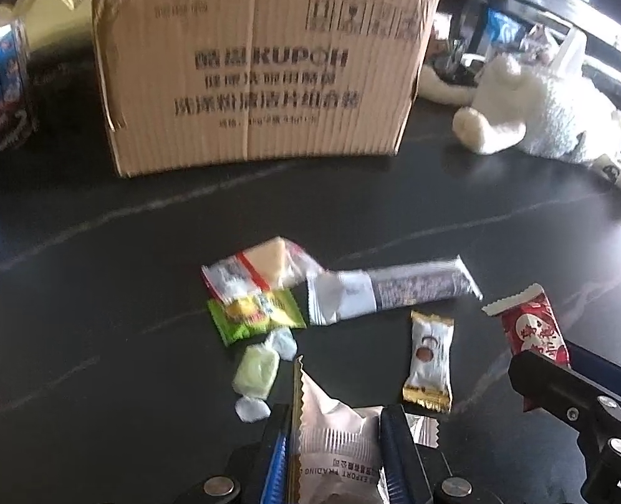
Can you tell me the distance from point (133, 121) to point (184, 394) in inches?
7.46

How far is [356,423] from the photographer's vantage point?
4.07 inches

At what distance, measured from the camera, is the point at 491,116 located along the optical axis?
1.288ft

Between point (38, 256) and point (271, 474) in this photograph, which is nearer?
point (271, 474)

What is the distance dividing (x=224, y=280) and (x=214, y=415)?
0.240 ft

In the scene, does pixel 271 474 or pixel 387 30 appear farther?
pixel 387 30

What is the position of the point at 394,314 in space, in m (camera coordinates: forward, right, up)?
(0.211, 0.047, -0.035)

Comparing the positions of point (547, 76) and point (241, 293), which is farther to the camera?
point (547, 76)

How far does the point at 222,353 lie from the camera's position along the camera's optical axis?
18.6cm

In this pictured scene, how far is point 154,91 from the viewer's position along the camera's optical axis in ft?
0.76

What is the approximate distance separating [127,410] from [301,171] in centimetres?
21.2

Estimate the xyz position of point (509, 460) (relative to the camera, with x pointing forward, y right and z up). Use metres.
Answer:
(0.155, 0.102, -0.104)

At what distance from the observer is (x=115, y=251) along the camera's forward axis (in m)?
0.23

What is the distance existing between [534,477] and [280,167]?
27.4 centimetres

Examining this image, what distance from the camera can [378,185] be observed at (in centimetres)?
29.7

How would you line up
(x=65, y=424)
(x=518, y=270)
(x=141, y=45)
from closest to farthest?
(x=65, y=424) → (x=141, y=45) → (x=518, y=270)

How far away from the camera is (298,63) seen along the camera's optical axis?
0.24m

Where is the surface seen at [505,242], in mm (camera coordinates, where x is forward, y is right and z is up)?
(271, 150, 12)

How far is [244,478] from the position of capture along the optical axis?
7.4cm

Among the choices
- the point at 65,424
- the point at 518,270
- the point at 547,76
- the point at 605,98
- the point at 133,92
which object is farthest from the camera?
the point at 605,98

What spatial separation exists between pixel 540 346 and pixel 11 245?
1.108ft

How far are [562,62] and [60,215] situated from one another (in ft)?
1.78

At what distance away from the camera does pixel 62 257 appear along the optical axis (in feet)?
0.72
